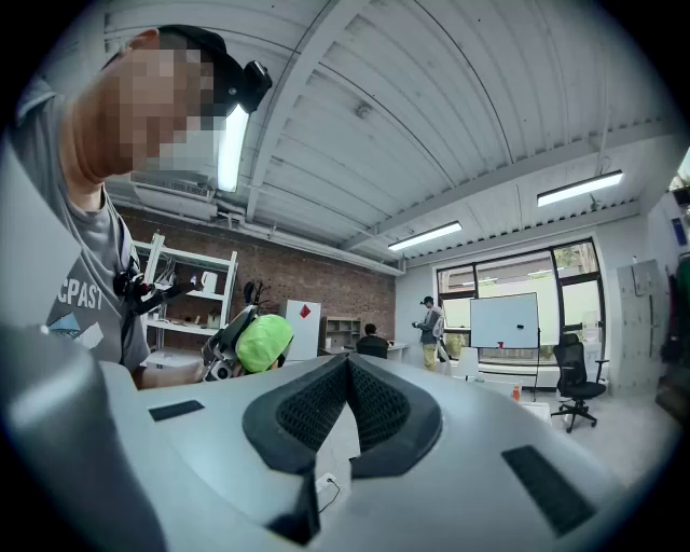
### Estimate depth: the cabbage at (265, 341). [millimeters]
The cabbage at (265, 341) sits about 207 mm away.

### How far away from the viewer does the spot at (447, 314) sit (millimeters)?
Depth: 3519 mm.

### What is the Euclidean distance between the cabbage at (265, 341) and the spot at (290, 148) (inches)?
The distance is about 73.0 in.

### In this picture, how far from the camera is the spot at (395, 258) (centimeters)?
424.3 cm from the camera.

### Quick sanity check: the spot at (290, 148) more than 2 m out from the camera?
No

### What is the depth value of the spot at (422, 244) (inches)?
Roughly 129.6 in.

